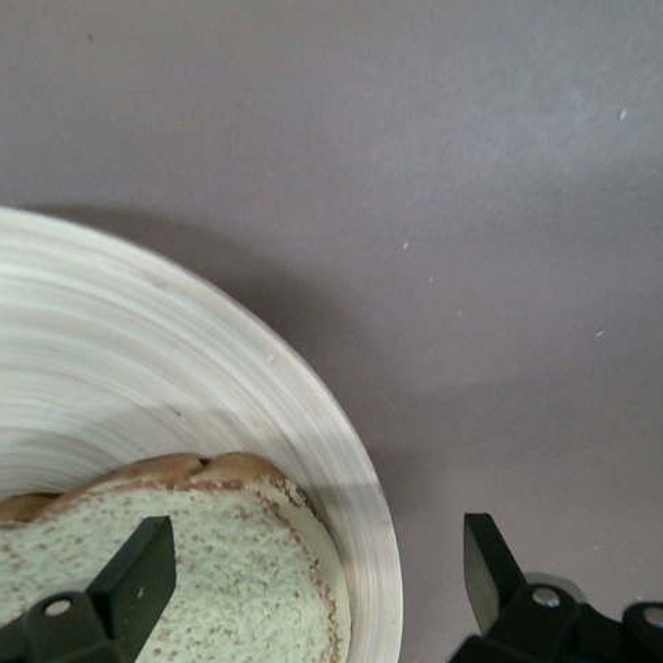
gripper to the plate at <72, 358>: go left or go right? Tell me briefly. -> It's left for the plate at <72, 358>.
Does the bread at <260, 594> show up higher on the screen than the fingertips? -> No.
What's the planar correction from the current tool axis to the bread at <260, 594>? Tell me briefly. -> Shift 0.023 meters left and 0.037 meters down.
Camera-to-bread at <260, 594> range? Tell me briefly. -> That's 0.191 meters.
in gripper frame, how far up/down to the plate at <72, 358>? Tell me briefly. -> Go 0.048 meters up.
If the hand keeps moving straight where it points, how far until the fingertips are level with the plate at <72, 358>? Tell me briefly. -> Approx. 0.030 meters.
